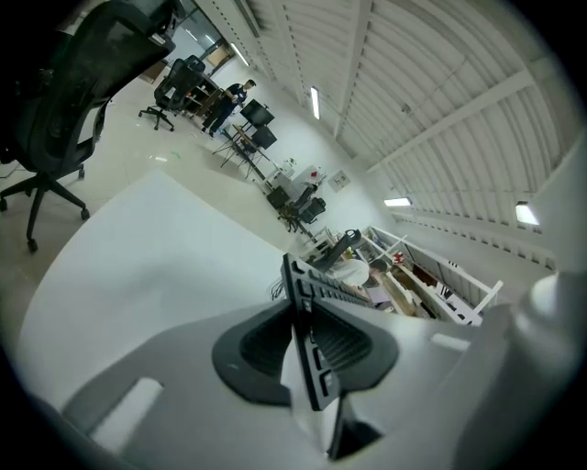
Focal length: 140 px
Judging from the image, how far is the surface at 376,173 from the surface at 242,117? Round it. 471 centimetres
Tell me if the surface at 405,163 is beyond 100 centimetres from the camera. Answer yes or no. Yes
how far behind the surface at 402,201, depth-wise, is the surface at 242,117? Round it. 124 centimetres
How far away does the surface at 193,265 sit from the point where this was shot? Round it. 22 centimetres
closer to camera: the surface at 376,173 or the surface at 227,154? The surface at 227,154
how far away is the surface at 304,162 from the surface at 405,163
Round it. 272 centimetres
